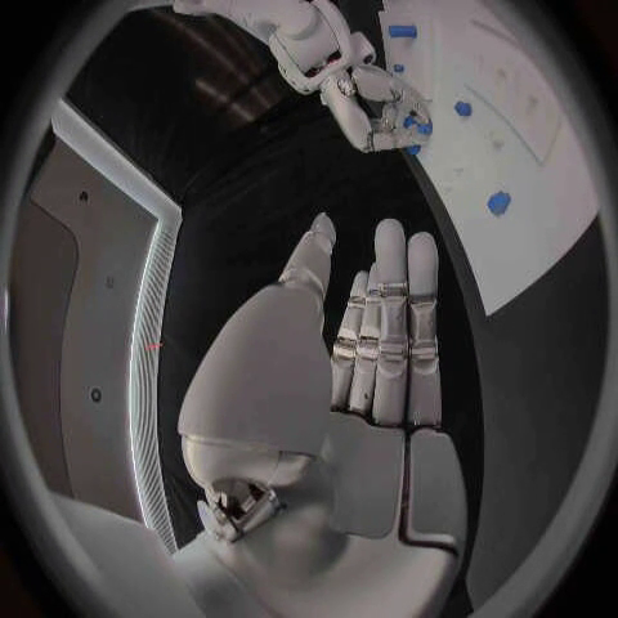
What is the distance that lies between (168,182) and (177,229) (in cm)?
34.4

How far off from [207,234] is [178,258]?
1.183ft

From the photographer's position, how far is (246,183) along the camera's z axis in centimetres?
91.0

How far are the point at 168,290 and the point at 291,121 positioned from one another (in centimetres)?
126.0

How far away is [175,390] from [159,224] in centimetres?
105.6

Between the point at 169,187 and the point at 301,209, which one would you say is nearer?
the point at 301,209

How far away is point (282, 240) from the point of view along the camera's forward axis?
28.24 inches

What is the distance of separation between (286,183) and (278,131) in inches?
17.64

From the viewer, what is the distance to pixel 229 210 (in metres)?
0.911

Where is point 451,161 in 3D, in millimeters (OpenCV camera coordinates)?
(172, -146, 145)

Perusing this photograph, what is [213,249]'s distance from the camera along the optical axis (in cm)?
89.7

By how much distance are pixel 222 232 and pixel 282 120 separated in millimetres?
701

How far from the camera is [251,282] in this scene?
736mm

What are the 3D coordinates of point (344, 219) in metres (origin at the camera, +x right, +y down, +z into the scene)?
(0.128, -0.277, 0.635)

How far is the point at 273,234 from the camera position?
0.741 meters

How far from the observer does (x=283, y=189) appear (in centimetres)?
78.1

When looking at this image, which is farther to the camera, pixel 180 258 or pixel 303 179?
pixel 180 258

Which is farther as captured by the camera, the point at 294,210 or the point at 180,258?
the point at 180,258

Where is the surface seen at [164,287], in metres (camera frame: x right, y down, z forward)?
(-1.088, -0.133, 1.038)

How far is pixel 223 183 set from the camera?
102.3cm

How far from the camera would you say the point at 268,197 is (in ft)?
2.644
